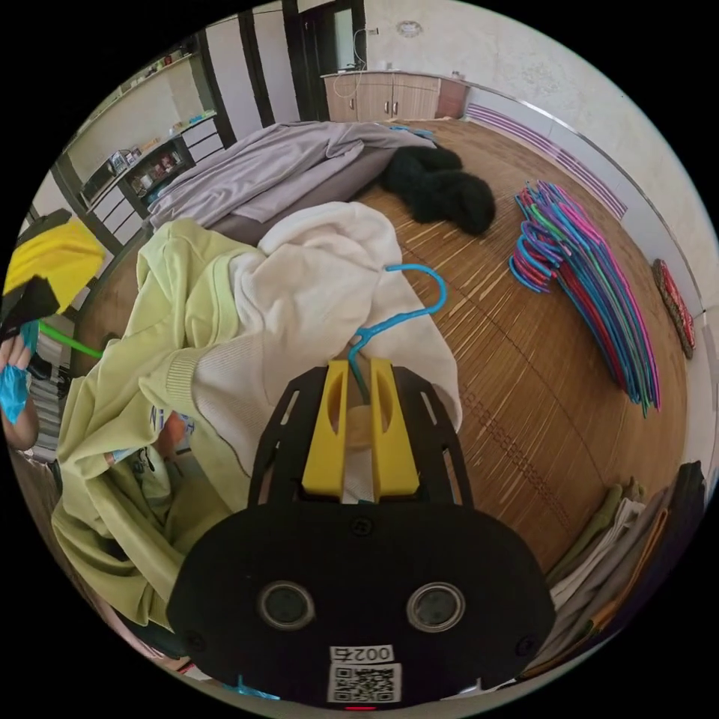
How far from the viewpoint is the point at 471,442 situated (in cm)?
22.1

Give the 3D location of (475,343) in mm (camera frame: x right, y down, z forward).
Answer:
(156, -26, 261)

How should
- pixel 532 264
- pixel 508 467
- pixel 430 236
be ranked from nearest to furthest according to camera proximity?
pixel 508 467, pixel 532 264, pixel 430 236

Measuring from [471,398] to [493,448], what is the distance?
71 mm

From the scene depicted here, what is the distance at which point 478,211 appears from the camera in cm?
29.2

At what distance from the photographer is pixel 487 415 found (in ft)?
0.757

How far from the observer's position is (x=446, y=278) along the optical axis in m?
0.295

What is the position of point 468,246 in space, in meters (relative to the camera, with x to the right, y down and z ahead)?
(0.196, -0.212, 0.321)

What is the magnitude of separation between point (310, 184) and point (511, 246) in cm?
42.2

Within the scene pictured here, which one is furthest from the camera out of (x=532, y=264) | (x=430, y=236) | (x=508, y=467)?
(x=430, y=236)

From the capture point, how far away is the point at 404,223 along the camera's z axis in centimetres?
33.5

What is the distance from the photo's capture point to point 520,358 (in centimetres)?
25.5

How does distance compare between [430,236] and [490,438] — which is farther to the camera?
[430,236]

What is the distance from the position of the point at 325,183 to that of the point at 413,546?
0.488 meters

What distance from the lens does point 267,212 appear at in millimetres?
293

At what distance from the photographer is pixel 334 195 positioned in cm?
32.7

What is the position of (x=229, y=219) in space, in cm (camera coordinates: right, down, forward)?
(-24.5, -26.5, 28.7)

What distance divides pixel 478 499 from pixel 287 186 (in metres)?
0.597

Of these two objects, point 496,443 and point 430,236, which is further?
point 430,236

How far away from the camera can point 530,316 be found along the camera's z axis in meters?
0.278

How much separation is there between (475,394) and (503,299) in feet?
0.571

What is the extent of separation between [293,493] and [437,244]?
0.392 meters

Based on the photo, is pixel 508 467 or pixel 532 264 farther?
pixel 532 264
